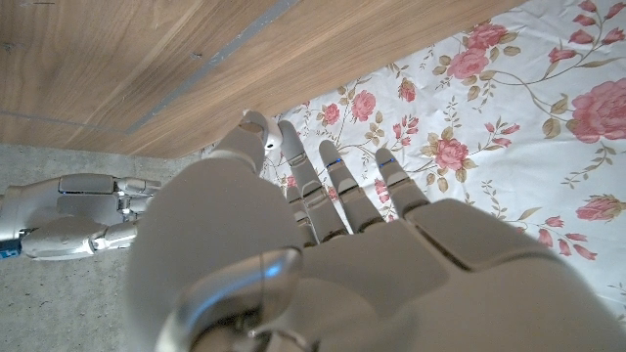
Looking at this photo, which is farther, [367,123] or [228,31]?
[367,123]

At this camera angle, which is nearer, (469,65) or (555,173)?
(555,173)

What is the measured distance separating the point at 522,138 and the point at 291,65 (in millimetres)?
427

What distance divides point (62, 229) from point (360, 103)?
1.742 ft

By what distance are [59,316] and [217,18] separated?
32.84 inches

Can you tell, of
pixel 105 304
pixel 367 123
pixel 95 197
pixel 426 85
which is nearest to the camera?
pixel 95 197

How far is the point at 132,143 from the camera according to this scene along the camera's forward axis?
0.698m

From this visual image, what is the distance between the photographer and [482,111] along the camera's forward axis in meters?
0.396

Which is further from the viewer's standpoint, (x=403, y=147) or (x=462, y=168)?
(x=403, y=147)

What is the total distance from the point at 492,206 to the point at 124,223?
0.548m

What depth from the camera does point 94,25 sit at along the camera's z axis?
11.56 inches

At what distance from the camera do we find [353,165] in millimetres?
546

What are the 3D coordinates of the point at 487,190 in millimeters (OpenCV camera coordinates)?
(325, 15, 394)

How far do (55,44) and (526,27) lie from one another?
0.732 metres

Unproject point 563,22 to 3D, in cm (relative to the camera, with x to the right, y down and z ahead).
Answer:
(40.0, -22.7, 34.1)

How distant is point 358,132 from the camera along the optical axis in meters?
0.535

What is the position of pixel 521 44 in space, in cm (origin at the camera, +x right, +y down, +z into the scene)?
(36.1, -21.1, 36.7)

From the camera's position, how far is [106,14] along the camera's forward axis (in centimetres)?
28.0

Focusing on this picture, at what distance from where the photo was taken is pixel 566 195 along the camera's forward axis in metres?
0.340

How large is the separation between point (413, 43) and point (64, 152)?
100.1 centimetres

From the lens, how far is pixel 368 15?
0.344 m

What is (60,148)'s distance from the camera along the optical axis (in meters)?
0.655

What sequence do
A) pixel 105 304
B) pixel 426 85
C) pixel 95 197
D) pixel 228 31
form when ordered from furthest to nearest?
pixel 105 304
pixel 426 85
pixel 228 31
pixel 95 197
